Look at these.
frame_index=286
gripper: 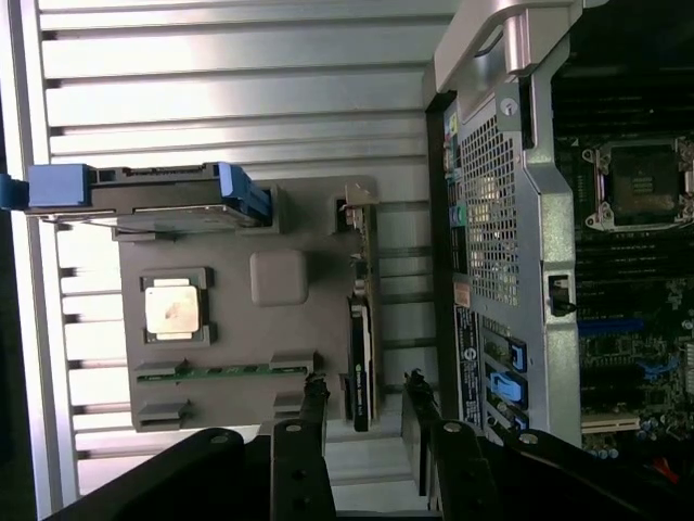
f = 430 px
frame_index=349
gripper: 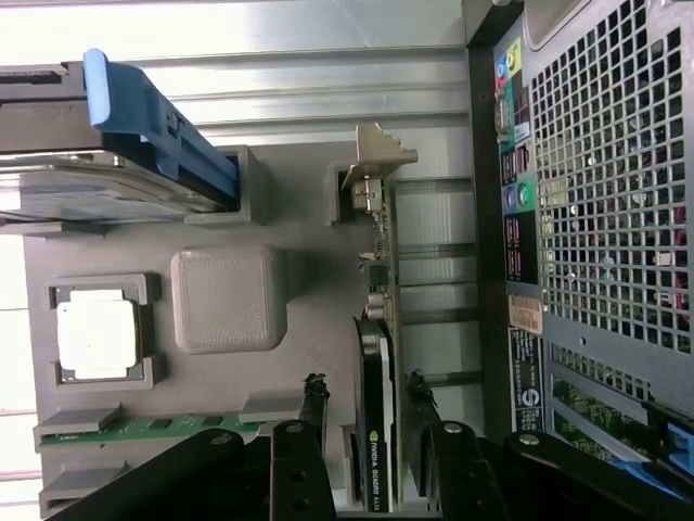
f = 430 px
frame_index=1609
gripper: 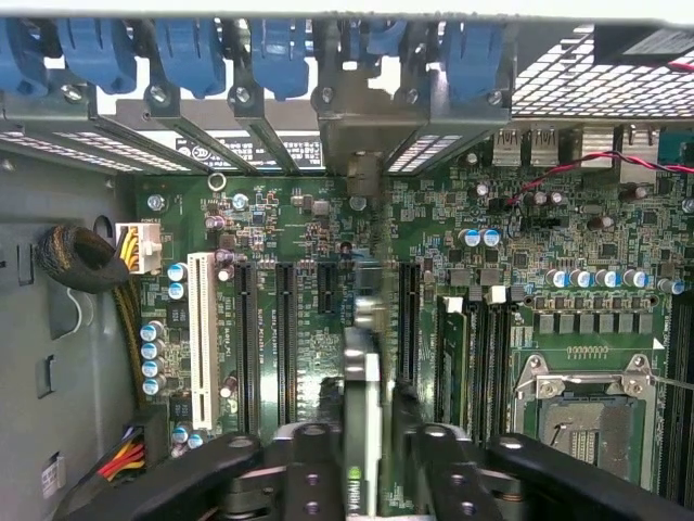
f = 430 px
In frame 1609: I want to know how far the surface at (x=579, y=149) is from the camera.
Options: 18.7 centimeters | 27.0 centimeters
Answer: 18.7 centimeters
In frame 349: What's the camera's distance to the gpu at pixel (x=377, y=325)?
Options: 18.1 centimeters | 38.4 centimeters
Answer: 18.1 centimeters
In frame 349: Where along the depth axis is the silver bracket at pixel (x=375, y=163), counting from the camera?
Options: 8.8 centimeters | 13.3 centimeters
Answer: 13.3 centimeters
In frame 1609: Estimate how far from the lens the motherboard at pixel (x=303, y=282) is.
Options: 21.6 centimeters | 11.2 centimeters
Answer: 21.6 centimeters
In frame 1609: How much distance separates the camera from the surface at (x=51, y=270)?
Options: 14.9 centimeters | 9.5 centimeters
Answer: 14.9 centimeters
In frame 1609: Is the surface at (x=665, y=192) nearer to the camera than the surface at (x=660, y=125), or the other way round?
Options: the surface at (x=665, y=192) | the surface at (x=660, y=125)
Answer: the surface at (x=660, y=125)
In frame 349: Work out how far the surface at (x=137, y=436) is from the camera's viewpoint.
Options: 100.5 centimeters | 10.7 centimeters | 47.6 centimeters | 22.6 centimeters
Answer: 22.6 centimeters
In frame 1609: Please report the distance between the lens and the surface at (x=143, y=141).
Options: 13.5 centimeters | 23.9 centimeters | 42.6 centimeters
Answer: 13.5 centimeters
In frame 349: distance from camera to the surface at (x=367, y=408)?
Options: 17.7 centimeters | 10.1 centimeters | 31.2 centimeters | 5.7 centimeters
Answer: 17.7 centimeters
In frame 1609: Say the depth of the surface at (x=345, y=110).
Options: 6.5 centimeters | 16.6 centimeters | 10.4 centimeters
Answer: 10.4 centimeters
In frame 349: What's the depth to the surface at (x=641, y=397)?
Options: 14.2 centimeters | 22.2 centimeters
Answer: 14.2 centimeters
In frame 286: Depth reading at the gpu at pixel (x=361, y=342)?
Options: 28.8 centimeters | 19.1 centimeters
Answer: 28.8 centimeters
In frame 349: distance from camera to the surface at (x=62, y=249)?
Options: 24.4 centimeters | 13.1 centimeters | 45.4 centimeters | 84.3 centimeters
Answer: 24.4 centimeters
